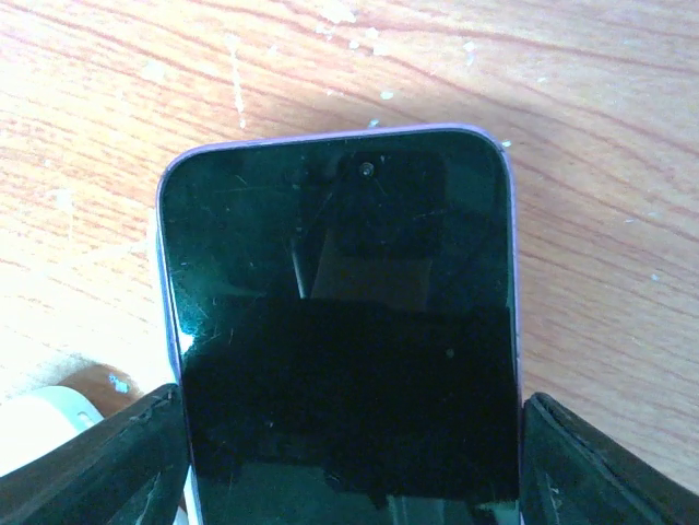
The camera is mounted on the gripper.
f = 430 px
Operator: How far apart are the dark phone seen at (x=344, y=328) and the spot at pixel (x=82, y=22) in real space, point to point? Write unknown for anything that's not in the picture.
Robot: My estimate is 12.3 centimetres.
